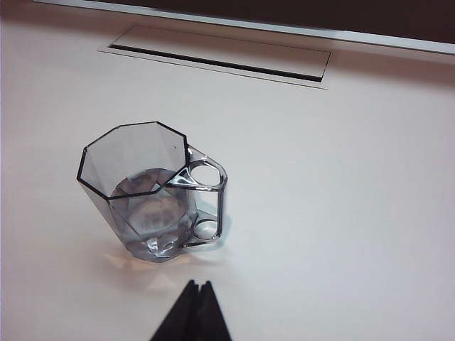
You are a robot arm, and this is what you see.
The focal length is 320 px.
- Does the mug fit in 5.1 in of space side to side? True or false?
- True
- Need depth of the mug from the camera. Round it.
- 11 in
